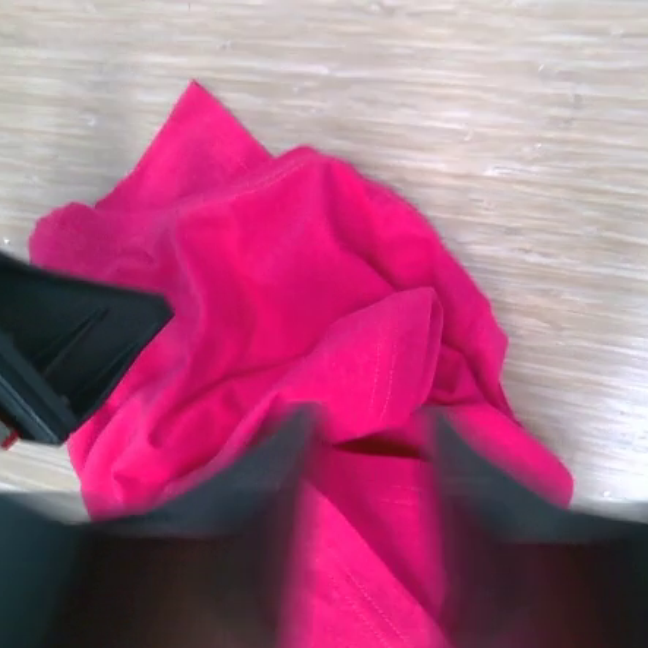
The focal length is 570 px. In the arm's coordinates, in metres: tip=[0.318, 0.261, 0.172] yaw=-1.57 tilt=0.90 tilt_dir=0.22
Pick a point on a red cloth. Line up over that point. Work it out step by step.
Red cloth: at (310, 285)
Going straight down, the gripper lands at: (440, 387)
Gap right in the picture ~ -0.068 m
Gap up in the picture ~ 0.049 m
Picture right, in the arm's axes = (cos(yaw), sin(yaw)) = (cos(-1.57), sin(-1.57)) = (0.001, -1.000)
Picture up, in the arm's axes = (-sin(yaw), cos(yaw)) = (1.000, 0.001)
Move = gap right * picture right + gap up * picture up = -0.068 * (0.001, -1.000) + 0.049 * (1.000, 0.001) = (0.049, 0.068) m
New position = tip + move = (0.318, 0.261) + (0.049, 0.068) = (0.367, 0.329) m
Distance to move = sqrt(0.049**2 + 0.068**2) = 0.084 m
Lined up before the move (within 0.02 m)? 0.084 >= 0.02, so no
